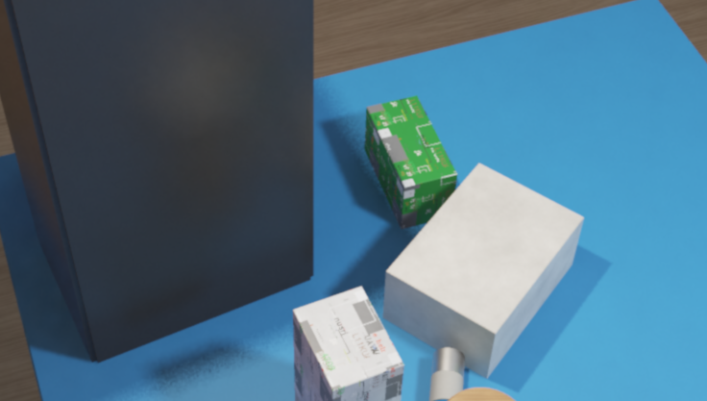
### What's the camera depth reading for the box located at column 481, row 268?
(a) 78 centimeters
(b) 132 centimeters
b

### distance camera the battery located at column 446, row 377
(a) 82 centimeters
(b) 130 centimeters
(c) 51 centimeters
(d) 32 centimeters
b

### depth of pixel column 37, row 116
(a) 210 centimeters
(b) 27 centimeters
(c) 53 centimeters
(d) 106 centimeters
d

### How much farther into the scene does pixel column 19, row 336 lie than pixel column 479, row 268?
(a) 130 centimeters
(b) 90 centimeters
b

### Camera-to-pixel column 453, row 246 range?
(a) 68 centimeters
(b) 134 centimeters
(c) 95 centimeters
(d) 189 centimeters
b

